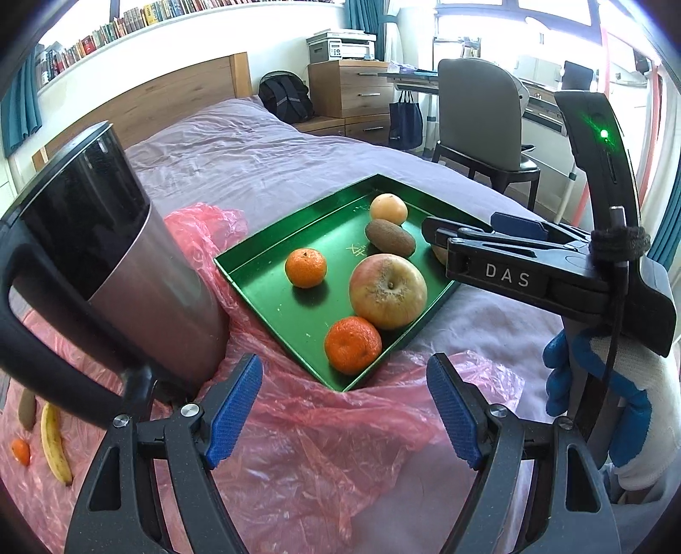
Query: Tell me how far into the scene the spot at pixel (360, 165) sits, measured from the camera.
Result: 50.2 cm
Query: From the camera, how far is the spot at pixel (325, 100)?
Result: 142.9 cm
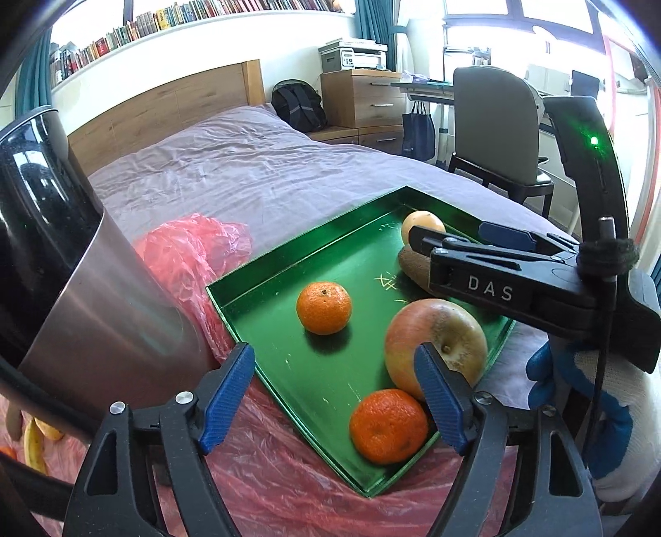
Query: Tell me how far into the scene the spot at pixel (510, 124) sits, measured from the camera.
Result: 61.4 cm
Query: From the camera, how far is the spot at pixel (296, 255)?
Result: 27.1 cm
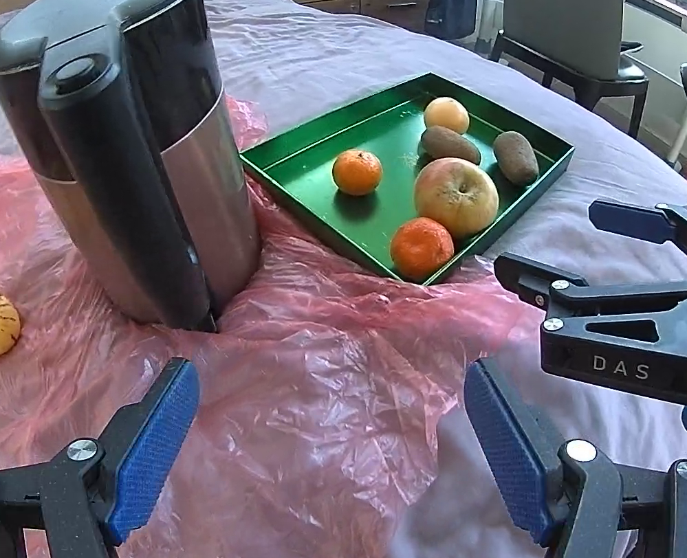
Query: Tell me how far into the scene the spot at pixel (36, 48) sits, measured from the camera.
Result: 12.3 cm
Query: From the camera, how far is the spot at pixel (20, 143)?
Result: 17.1 cm
